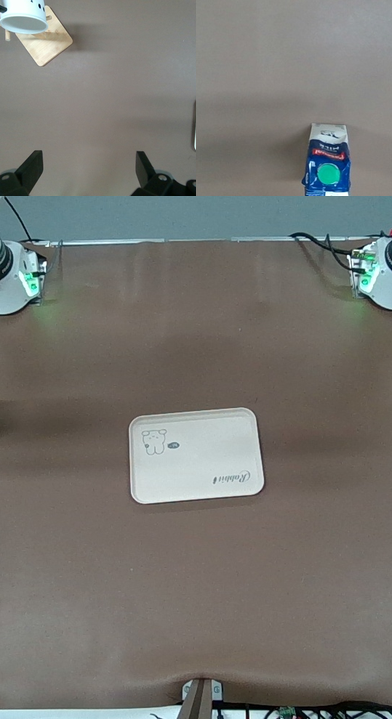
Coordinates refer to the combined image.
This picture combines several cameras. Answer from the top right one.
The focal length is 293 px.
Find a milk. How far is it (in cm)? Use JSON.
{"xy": [327, 174], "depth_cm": 45.6}
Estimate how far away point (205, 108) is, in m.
0.64
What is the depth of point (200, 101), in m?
0.63
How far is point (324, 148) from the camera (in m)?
0.51
